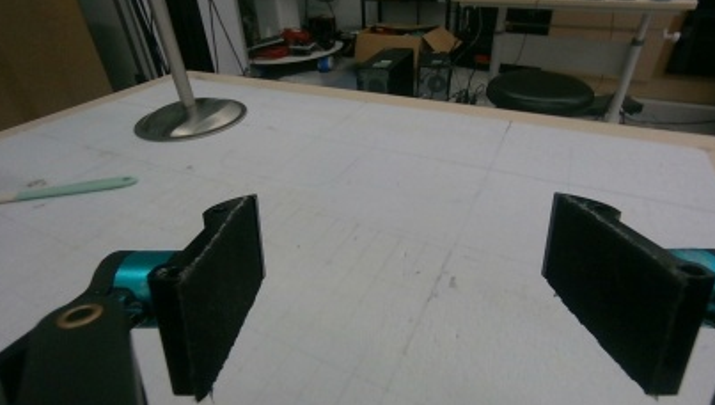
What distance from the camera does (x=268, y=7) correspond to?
340.4 cm

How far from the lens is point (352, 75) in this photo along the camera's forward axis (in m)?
3.122

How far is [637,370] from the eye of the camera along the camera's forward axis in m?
0.071

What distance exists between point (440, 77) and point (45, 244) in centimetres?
183.3

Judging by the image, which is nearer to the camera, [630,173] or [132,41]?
[630,173]

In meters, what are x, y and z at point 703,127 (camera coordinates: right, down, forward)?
(1.733, -0.378, 1.889)

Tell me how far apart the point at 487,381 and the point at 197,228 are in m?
0.249

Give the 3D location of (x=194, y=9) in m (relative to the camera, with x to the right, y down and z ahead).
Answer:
(-0.604, -0.713, 1.427)

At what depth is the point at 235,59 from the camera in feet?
8.211

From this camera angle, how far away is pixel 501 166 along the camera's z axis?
38.6 cm

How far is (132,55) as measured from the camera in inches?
83.46

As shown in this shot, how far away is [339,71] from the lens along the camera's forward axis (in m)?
3.234

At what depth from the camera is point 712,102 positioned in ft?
6.812

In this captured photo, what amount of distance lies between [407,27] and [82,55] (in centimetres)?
238.3

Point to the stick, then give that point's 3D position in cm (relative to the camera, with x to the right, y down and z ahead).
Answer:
(71, 189), at (-28.7, -1.3, 39.0)

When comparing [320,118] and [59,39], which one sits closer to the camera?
[320,118]

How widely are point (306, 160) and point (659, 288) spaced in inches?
14.70

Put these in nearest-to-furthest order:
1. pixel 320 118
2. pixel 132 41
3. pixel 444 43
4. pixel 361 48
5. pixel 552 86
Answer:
pixel 320 118, pixel 552 86, pixel 132 41, pixel 444 43, pixel 361 48
